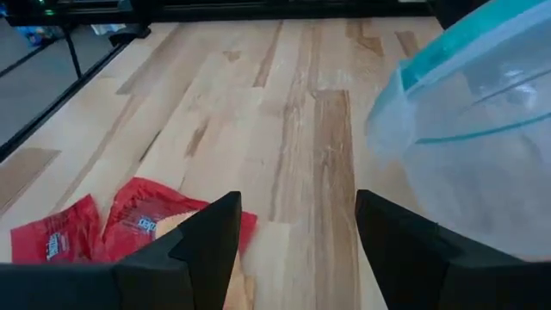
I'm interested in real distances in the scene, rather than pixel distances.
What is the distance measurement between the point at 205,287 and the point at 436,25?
446 millimetres

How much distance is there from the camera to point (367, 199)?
96mm

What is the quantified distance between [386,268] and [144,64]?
384mm

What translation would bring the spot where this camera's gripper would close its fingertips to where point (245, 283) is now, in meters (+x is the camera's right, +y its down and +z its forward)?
(-0.027, 0.057, 0.056)

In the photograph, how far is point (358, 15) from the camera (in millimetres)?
414

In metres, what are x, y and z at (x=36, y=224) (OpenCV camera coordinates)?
(-0.172, 0.050, 0.201)

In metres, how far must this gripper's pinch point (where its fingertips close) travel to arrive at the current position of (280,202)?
0.10

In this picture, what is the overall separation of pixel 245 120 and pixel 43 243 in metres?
0.18

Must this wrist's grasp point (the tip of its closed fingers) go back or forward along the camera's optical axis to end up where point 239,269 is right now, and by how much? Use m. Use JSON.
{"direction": "forward", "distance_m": 0.060}

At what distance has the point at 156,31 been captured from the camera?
441 millimetres

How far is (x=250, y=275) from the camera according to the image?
0.554ft

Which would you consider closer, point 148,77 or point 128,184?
point 128,184

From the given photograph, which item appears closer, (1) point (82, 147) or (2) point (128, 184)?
(2) point (128, 184)

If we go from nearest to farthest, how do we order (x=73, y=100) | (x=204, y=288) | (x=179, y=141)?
1. (x=204, y=288)
2. (x=179, y=141)
3. (x=73, y=100)

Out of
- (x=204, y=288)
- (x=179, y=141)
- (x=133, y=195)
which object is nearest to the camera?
(x=204, y=288)

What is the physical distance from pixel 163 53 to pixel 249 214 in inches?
11.72

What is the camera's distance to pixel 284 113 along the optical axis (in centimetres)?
27.4

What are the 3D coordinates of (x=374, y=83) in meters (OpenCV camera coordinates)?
(0.108, -0.076, 0.296)

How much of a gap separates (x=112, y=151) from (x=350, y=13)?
372mm

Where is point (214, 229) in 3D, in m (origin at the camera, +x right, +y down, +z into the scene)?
(-0.015, 0.019, 0.074)

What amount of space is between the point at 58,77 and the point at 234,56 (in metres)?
2.13

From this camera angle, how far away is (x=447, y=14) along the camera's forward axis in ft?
0.56

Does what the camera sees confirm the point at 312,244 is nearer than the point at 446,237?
No

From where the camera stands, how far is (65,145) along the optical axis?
10.53 inches

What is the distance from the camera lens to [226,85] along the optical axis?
0.32 m

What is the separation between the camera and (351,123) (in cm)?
25.6

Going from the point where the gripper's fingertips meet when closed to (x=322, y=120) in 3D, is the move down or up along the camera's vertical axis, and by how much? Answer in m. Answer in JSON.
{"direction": "up", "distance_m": 0.052}
